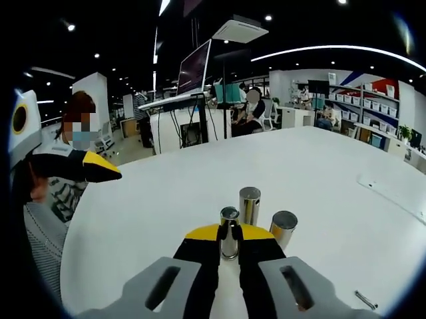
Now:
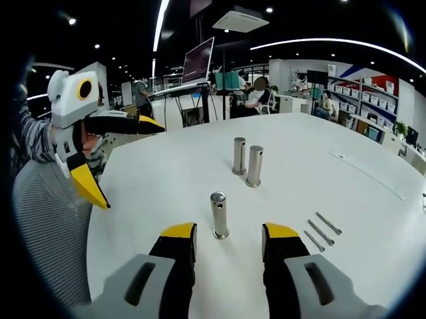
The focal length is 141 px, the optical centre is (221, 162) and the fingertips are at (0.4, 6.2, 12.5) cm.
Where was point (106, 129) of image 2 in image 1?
[50, 172]
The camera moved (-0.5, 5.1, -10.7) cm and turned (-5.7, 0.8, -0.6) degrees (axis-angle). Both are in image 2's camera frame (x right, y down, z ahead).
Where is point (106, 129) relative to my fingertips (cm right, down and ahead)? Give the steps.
Match in image 1: (50, 172)
Lens distortion: too large to triangulate
Depth by eye ~ 15.8 cm
Right of the camera ~ -17.8 cm
Down from the camera ~ -5.1 cm
From the fingertips = (right, down, depth) - fingertips = (-17.8, -5.1, 15.8) - (0.4, 6.2, 12.5) = (-18.2, -11.3, 3.3) cm
Would the fingertips close on that exact spot? no
